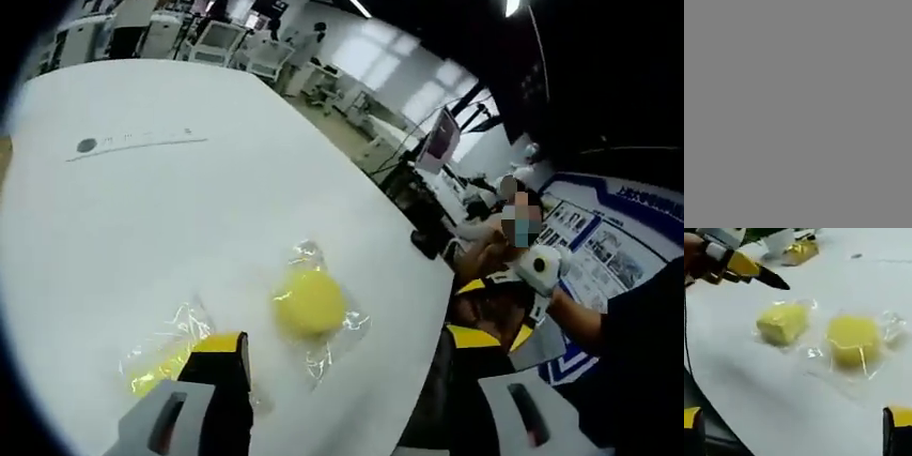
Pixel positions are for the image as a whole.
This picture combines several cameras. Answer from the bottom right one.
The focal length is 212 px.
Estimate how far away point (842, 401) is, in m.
0.253
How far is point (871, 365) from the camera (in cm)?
28.4
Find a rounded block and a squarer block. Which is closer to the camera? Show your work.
Rounded block: at (854, 339), depth ≈ 29.0 cm
Squarer block: at (782, 322), depth ≈ 39.1 cm
Comparison: 29.0 < 39.1
Closer to the camera: rounded block
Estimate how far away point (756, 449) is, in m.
0.232
